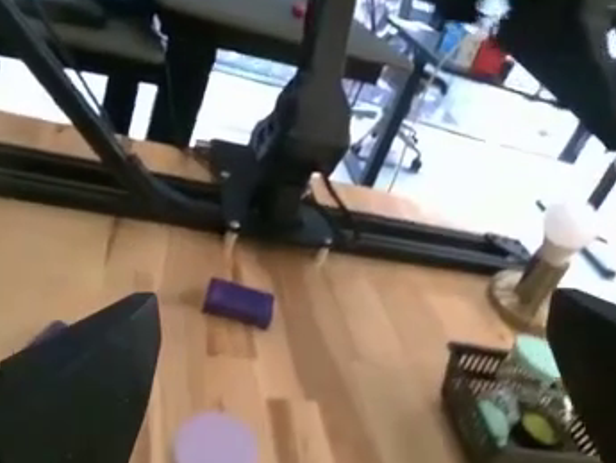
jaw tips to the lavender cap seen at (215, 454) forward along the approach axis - 4.9 in
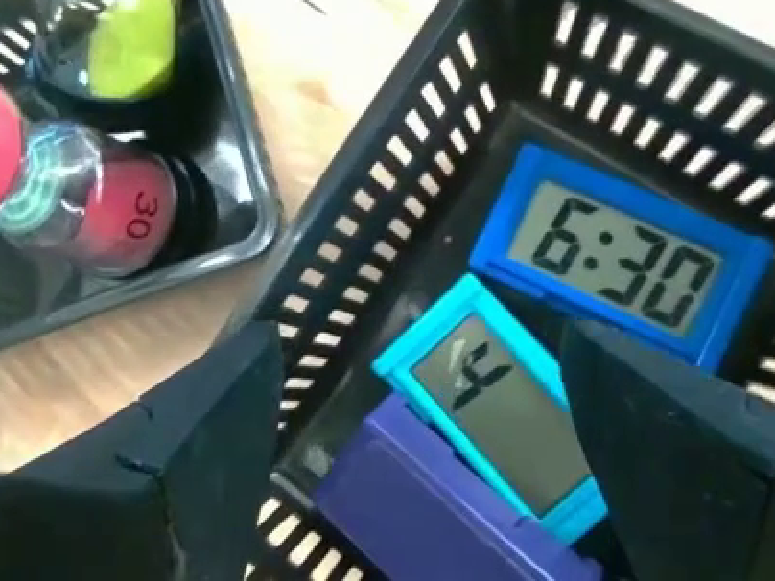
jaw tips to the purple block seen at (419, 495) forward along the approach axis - 0.5 in
